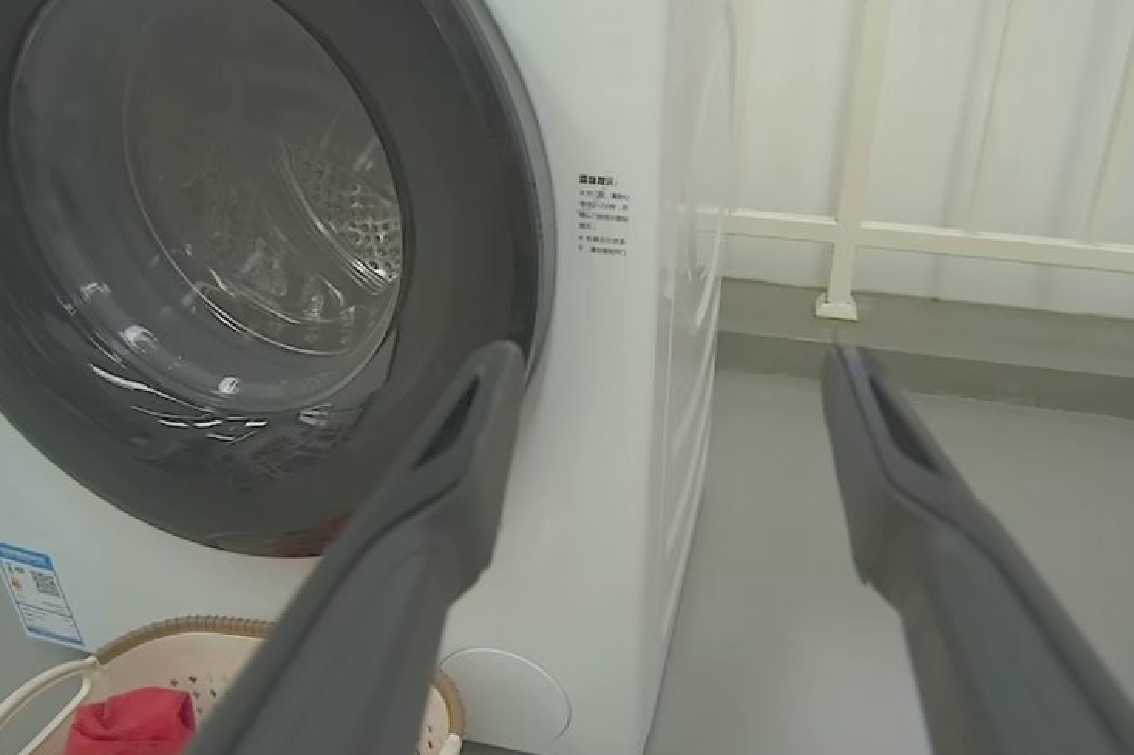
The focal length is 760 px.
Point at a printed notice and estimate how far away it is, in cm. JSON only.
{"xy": [604, 199], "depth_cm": 43.3}
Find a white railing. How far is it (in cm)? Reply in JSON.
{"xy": [762, 223], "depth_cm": 138.1}
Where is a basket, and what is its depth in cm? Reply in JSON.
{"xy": [186, 650], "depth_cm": 58.3}
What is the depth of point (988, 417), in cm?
121.2
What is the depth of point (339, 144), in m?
0.484
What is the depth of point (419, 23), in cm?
37.7
